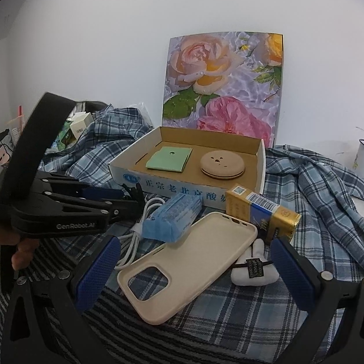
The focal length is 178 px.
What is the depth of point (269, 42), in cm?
27.6
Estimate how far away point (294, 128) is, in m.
0.389
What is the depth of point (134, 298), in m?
0.128
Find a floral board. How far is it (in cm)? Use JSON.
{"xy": [224, 85], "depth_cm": 36.3}
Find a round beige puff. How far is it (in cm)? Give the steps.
Pixel: (222, 164)
Endpoints: (200, 164), (244, 164)
Apparent size = 244 - 200 = 44 px
Physical size ≈ 7.9 cm
Depth = focal length × physical size / apparent size = 178 × 7.9 / 44 = 32.0 cm
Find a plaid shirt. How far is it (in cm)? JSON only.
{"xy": [340, 209], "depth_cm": 20.5}
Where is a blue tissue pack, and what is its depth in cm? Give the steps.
Pixel: (174, 218)
Endpoints: (162, 204), (184, 233)
Apparent size = √((184 - 162)² + (233 - 204)²) = 36 px
Physical size ≈ 4.0 cm
Depth = focal length × physical size / apparent size = 178 × 4.0 / 36 = 19.8 cm
